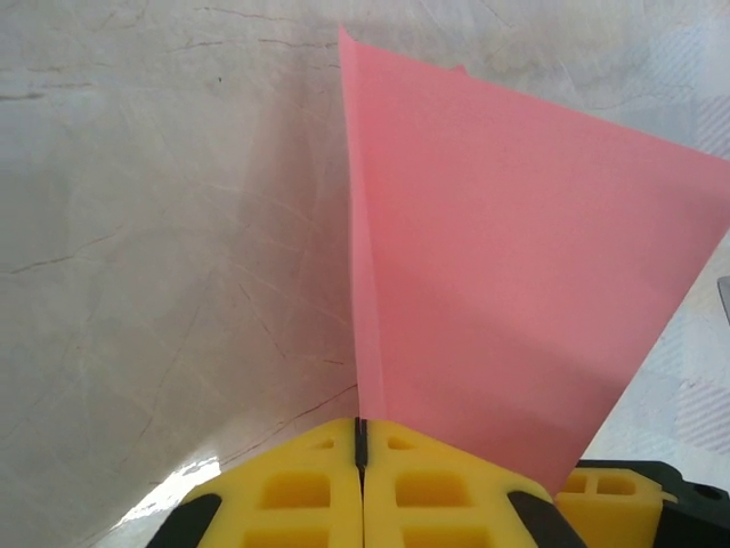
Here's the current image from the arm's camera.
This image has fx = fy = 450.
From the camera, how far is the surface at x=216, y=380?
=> 9.8 cm
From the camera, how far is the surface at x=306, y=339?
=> 11.3 cm
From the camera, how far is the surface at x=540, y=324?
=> 11.8 cm
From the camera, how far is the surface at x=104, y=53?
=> 8.0 cm
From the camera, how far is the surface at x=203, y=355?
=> 9.6 cm
